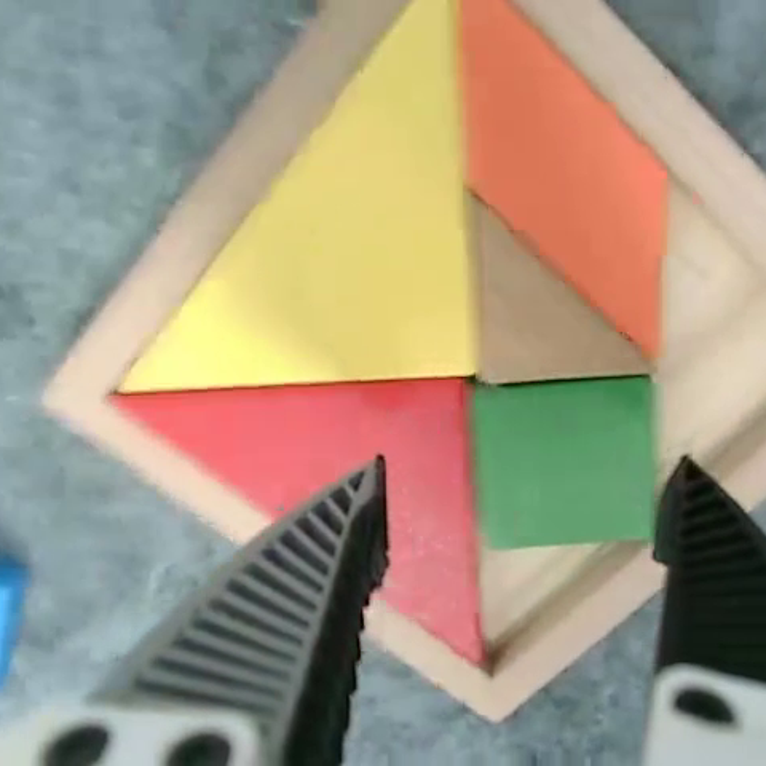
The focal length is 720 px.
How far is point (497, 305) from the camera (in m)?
0.14
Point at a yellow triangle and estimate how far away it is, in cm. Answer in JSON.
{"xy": [353, 257], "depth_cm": 13.6}
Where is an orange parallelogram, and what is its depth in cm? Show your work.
Pixel: (567, 177)
Opposite edges: (507, 226), (618, 119)
Size in the image = sqrt((618 - 507)^2 + (226 - 119)^2) = 154 px
Actual size: about 2.6 cm
Depth = focal length * actual size / size in the image = 720 * 2.6 / 154 = 12.2 cm
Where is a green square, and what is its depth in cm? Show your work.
Pixel: (562, 463)
Opposite edges: (475, 466), (655, 459)
Size in the image = sqrt((655 - 475)^2 + (466 - 459)^2) = 180 px
Actual size: about 3.7 cm
Depth = focal length * actual size / size in the image = 720 * 3.7 / 180 = 14.8 cm
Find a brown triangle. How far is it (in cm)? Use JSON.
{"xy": [535, 311], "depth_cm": 13.7}
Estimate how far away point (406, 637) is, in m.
0.17
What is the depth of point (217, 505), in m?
0.16
